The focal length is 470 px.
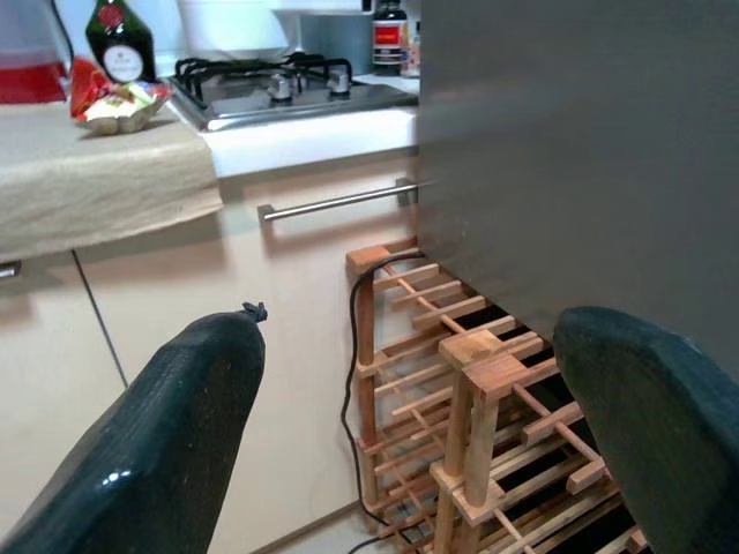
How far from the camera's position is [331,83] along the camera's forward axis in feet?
1.92

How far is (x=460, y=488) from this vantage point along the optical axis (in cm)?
51.6

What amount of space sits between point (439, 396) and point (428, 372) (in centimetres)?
6.2

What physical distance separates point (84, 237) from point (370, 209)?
317 mm

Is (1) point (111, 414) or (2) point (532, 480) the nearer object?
(1) point (111, 414)

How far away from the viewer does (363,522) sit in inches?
37.23

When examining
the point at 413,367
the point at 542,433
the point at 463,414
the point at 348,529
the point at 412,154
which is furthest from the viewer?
the point at 348,529

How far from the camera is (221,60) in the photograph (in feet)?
2.44

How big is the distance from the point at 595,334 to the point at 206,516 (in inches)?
2.85

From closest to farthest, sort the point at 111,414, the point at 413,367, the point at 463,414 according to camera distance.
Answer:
the point at 111,414, the point at 463,414, the point at 413,367

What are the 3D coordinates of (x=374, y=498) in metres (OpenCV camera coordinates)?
(0.008, 0.405, 0.854)

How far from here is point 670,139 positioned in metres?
0.30

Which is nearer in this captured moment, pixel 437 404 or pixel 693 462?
pixel 693 462

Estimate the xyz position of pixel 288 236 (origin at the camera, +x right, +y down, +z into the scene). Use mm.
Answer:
(-100, -49, 567)

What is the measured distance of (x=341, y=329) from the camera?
0.68 meters

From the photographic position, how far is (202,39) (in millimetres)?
725

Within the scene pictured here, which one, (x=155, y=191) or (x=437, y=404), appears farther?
(x=437, y=404)

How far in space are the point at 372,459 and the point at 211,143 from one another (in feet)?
1.89

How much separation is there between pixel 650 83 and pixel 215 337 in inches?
12.88

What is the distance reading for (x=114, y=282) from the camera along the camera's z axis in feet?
1.63

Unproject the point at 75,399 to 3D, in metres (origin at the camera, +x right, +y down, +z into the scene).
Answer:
(-0.339, 0.142, 0.537)

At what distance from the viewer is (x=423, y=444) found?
0.80 metres

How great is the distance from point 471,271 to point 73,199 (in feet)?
1.31
